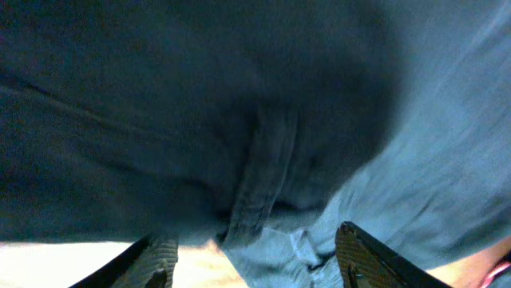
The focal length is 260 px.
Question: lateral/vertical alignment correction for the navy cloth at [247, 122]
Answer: Left by 4 mm; up by 26 mm.

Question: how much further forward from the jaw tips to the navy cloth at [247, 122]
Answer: 48 mm.

